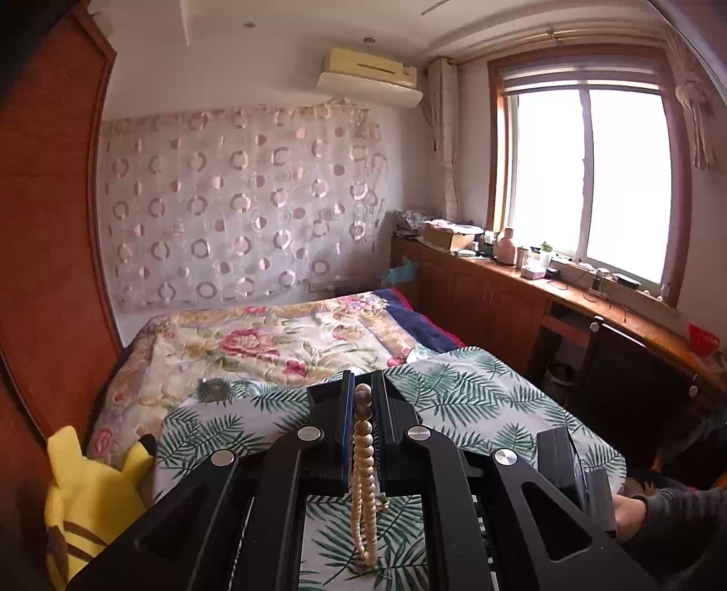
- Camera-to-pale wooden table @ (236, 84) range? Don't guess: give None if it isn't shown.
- None
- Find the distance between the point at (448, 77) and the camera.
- 1.68 m
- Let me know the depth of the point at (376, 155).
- 2.09 m
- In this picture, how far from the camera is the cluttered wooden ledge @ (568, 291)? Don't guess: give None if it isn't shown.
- 1.22 m
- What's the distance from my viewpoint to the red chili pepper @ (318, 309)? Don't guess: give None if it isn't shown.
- None
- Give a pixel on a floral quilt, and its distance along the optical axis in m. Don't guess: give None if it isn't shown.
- (273, 341), 1.19 m
